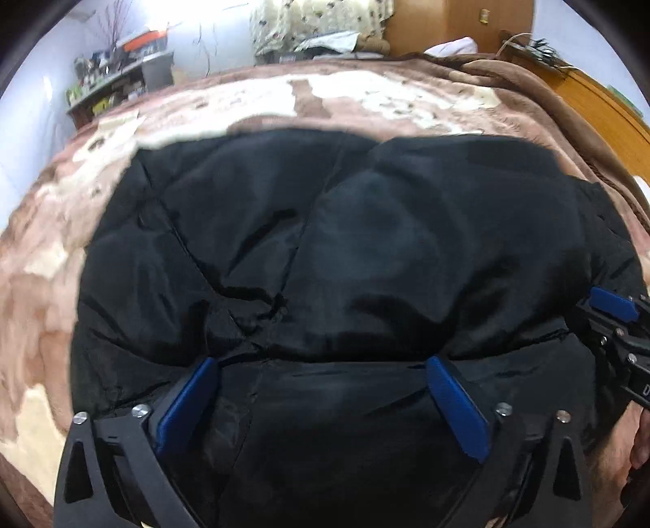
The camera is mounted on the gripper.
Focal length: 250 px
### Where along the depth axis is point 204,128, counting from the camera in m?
0.370 m

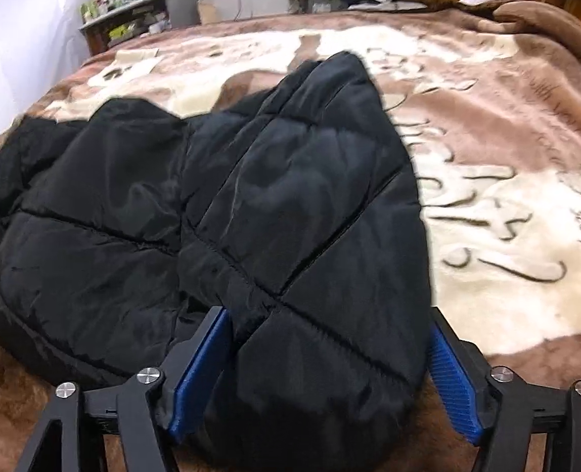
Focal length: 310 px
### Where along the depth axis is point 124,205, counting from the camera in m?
0.195 m

